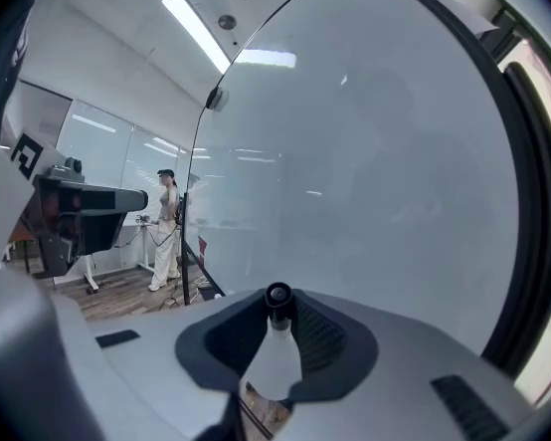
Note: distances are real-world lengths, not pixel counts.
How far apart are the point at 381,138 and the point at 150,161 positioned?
3.26 metres

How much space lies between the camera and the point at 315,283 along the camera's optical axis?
0.15 m

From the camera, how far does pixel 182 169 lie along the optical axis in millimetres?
2821

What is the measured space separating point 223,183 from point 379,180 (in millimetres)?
346

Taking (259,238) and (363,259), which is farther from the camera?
(259,238)

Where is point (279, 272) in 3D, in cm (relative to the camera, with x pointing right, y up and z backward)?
(0.6, -6.9, -19.3)

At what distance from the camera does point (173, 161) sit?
2.61 meters

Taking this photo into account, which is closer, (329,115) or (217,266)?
(329,115)

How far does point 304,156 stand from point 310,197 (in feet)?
0.16

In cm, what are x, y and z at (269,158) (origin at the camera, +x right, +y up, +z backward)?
(-1.0, 9.4, -21.7)

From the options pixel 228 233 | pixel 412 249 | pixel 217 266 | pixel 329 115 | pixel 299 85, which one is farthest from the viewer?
pixel 217 266

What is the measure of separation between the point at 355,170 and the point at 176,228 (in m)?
2.35

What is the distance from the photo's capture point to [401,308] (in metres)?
0.08

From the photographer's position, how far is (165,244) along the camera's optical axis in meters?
1.84

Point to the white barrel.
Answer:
(275, 351)

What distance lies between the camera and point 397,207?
9.2 centimetres

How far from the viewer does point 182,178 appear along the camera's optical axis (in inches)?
112.25

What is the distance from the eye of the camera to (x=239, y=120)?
318 mm
